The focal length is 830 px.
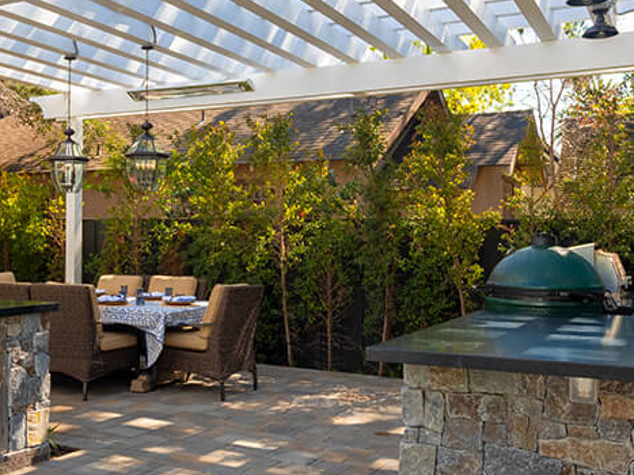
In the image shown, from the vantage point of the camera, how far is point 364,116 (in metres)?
8.39

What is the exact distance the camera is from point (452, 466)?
3288 mm

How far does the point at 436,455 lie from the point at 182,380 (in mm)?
4534

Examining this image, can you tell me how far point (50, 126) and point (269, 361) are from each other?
634cm

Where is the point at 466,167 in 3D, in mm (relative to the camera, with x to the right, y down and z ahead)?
(1381, -665, 8079)

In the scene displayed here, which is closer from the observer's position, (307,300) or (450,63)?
(450,63)

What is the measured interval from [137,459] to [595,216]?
4.82 meters

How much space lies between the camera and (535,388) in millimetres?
3190

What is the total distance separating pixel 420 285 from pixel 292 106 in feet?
23.2

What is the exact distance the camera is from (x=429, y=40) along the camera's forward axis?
6.72 metres

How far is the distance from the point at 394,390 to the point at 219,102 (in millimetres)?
3055

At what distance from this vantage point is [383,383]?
7.92 m

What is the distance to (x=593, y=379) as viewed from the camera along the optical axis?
2.88 meters

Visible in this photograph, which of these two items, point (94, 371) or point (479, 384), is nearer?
point (479, 384)

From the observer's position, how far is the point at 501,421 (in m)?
3.24

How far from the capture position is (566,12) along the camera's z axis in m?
7.01

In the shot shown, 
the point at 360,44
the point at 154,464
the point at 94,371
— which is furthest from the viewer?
the point at 360,44

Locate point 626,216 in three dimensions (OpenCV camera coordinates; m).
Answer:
(2.69, -0.19, 7.77)

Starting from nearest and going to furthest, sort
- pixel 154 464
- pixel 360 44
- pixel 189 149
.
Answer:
pixel 154 464 < pixel 360 44 < pixel 189 149

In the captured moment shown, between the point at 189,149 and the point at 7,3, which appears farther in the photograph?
the point at 189,149

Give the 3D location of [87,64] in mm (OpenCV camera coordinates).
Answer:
(-2268, -1717, 7920)

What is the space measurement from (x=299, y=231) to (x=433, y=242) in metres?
1.43

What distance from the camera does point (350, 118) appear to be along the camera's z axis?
12565 mm
